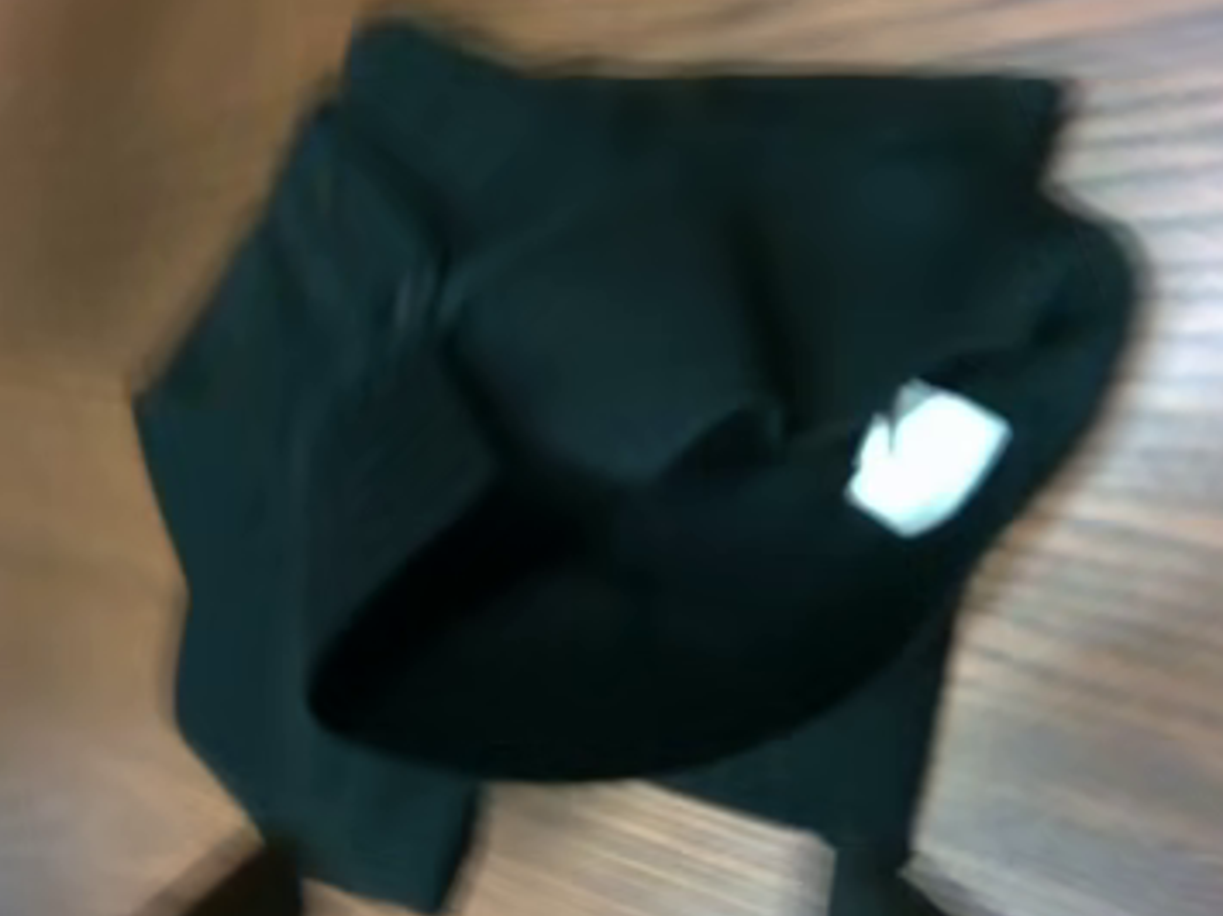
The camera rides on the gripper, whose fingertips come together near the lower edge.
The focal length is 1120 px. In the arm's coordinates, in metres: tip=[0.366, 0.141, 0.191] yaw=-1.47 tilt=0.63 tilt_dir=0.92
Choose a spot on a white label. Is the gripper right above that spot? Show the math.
White label: pixel (935, 442)
Spot straight below the gripper: (944, 611)
Error right in the picture ~ -0.003 m
Error up in the picture ~ 0.041 m
Picture right, in the arm's axes = (cos(yaw), sin(yaw)) = (cos(-1.47), sin(-1.47)) = (0.101, -0.995)
Picture up, in the arm's axes = (-sin(yaw), cos(yaw)) = (0.995, 0.101)
Move = error right * picture right + error up * picture up = -0.003 * (0.101, -0.995) + 0.041 * (0.995, 0.101) = (0.040, 0.007) m
Goal = tip + move = (0.366, 0.141) + (0.040, 0.007) = (0.406, 0.148) m
Length of the move = sqrt(0.040**2 + 0.007**2) = 0.041 m
Lined up (within 0.02 m)? 0.041 >= 0.02, so no
